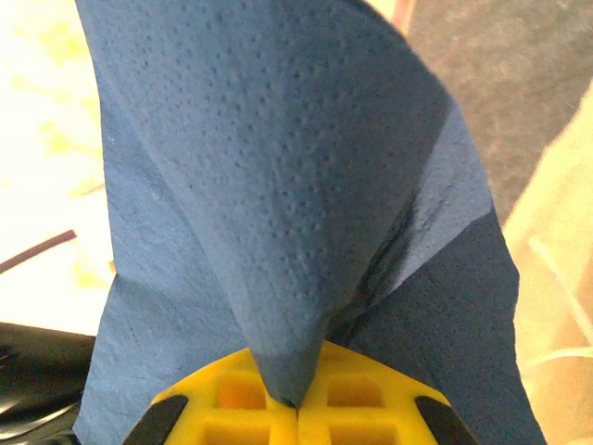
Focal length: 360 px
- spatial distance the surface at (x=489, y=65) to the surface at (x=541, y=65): 0.075 m
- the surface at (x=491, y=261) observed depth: 0.095 m
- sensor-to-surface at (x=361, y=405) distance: 0.072 m
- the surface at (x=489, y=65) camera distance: 0.488 m
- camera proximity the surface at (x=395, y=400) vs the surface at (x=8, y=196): the surface at (x=395, y=400)
